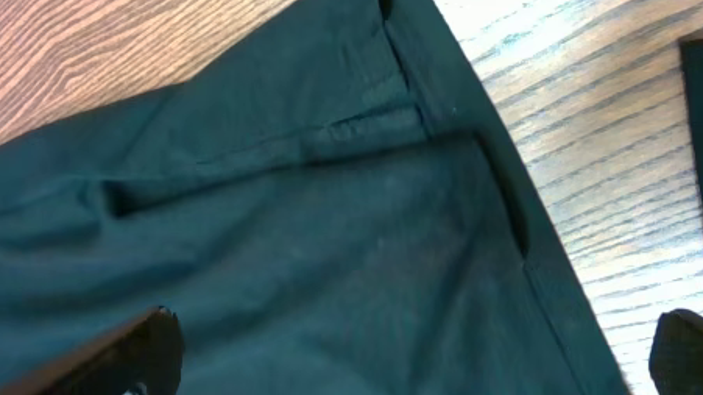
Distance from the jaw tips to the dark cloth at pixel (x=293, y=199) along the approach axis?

6.1 inches forward.

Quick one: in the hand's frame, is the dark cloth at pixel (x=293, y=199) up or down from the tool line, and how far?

Shift 2.4 inches down.

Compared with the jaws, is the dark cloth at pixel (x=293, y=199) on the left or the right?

The answer is left.

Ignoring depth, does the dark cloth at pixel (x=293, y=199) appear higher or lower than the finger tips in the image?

The dark cloth at pixel (x=293, y=199) is higher in the image.

